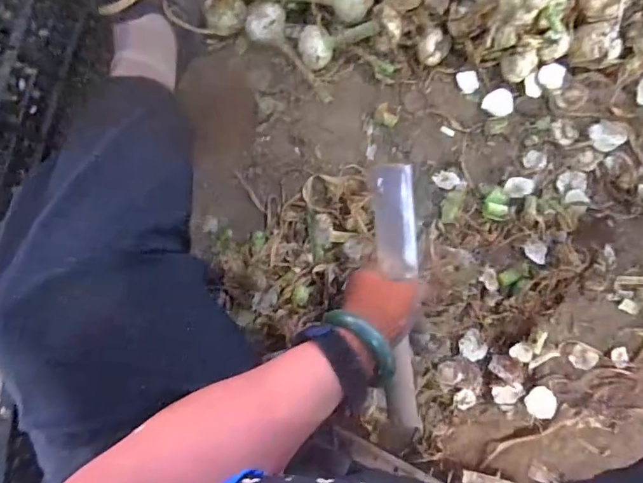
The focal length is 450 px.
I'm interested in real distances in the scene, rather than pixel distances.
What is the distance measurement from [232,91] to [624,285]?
557 millimetres

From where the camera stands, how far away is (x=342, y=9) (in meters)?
0.51

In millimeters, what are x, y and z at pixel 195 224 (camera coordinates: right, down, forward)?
(-166, -23, 586)

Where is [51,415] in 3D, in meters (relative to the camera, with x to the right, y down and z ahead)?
(-0.196, 0.126, 0.324)

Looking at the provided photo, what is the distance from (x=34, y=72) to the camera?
1.568 feet

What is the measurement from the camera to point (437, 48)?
54.3 centimetres

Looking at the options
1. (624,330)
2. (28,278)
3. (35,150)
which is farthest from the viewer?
(624,330)

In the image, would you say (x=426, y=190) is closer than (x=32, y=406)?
No

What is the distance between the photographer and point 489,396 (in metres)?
0.56

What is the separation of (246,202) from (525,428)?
46.1 cm

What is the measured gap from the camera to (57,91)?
51.6 centimetres

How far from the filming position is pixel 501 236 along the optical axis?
0.56m

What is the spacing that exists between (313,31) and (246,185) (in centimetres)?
20.7

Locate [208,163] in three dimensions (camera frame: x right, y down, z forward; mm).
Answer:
(-146, -101, 574)

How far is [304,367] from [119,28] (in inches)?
15.86

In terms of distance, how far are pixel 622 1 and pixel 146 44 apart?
1.741 ft

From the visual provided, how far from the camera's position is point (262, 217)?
0.59m

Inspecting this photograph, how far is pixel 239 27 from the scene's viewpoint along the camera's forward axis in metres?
0.57

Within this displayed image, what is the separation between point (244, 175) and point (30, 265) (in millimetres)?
312

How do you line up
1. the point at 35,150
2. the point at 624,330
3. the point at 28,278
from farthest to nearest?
the point at 624,330 → the point at 35,150 → the point at 28,278

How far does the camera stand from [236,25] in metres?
0.57
